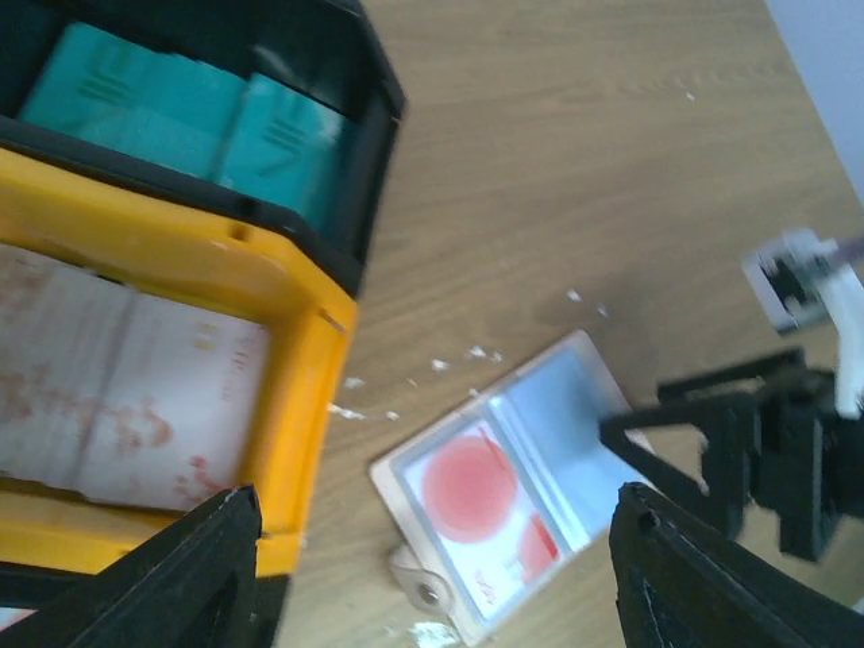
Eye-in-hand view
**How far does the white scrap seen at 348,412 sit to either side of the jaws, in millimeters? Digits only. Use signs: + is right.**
-42

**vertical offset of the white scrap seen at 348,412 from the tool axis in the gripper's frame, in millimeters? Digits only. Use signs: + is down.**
83

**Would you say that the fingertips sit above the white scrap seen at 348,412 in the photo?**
no

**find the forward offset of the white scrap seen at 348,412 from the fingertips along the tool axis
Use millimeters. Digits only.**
155

